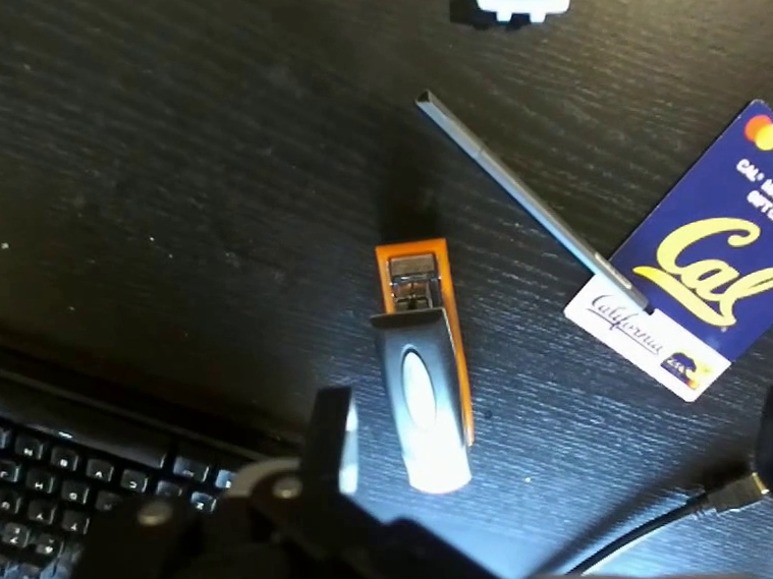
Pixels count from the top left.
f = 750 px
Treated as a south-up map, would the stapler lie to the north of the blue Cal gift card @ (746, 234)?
yes
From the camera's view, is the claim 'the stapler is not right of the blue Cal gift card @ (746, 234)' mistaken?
no
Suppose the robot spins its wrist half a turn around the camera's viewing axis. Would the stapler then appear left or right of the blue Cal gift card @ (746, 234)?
right
